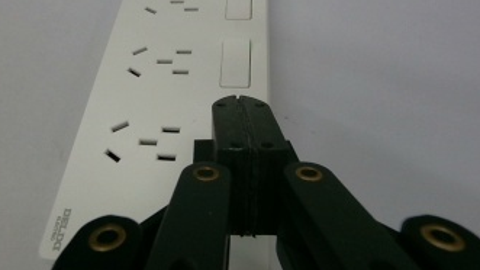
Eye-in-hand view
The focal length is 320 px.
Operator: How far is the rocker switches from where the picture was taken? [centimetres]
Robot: That's 15.3 cm.
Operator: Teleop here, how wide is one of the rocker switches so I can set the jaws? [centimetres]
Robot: Somewhere near 1.4 cm.
